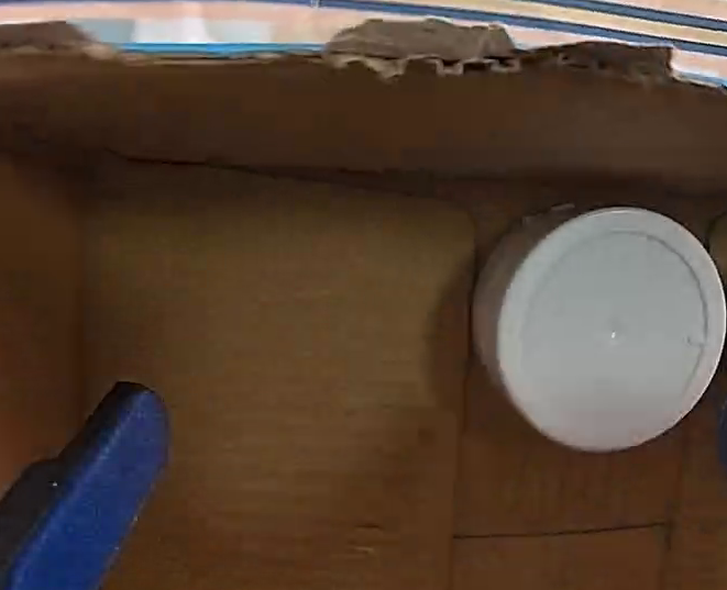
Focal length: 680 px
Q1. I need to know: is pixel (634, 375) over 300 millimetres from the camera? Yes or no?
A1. no

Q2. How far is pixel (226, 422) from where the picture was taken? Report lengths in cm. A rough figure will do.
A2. The depth is 18 centimetres.

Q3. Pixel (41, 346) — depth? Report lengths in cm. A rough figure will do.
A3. I'd estimate 16 centimetres.

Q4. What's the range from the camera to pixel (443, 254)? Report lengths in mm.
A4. About 179 millimetres.

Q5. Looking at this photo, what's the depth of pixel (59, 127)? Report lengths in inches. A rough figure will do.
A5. About 5 inches.

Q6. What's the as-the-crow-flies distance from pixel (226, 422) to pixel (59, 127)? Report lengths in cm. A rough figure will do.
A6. Best guess: 9 centimetres.

